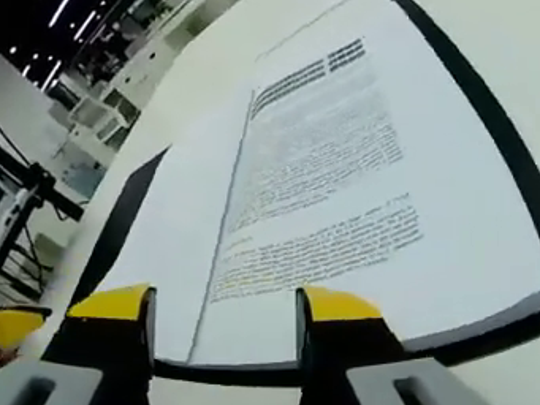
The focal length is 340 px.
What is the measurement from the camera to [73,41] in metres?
4.283

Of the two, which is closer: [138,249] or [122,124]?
[138,249]

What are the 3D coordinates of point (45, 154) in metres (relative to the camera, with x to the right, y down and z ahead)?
(-2.867, -0.534, 3.567)

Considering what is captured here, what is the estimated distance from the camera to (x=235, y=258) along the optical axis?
216 millimetres

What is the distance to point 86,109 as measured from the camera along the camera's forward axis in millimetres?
2862

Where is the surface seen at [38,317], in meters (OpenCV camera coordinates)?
(-0.198, 0.114, 0.236)

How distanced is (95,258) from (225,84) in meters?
0.319

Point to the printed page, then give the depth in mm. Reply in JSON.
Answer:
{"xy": [333, 189], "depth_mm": 194}

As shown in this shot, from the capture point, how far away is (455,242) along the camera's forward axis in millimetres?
125

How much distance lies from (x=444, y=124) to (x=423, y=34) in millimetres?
111

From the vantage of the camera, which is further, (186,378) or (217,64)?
(217,64)

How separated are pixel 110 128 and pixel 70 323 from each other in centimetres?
340.9

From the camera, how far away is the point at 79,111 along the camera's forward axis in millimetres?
2864

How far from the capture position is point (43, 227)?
174.7cm

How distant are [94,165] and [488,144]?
425.7 cm

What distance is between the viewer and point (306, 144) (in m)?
0.236

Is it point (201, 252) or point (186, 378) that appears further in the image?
point (201, 252)

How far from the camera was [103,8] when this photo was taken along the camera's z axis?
4.346 metres
